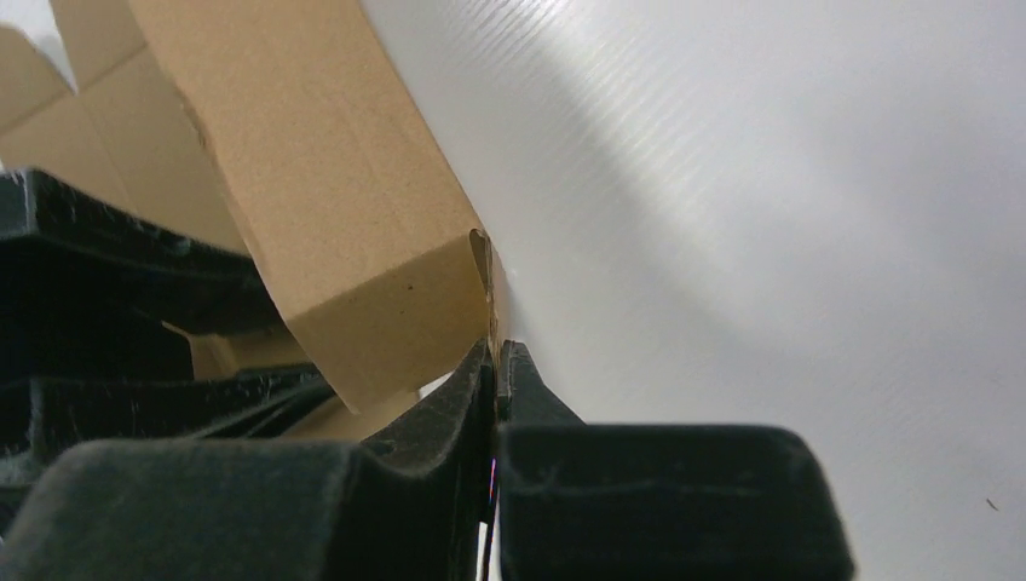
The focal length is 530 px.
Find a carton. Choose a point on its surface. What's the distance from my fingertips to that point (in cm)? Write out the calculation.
Where the fingertips would meet: at (502, 354), depth ≈ 14.9 cm
Carton: at (361, 230), depth ≈ 11.5 cm
Forward = object depth − fingertip depth = 11.5 − 14.9 = -3.4 cm
Right of the fingertips ≈ -3.0 cm
Down from the fingertips ≈ -3.1 cm
Distance = √(forward² + right² + down²) = √((-3.4)² + (-3.0)² + (-3.1)²) = 5.5 cm
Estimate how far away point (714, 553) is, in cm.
2.9
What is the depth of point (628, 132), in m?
0.22
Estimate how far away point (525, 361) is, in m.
0.12
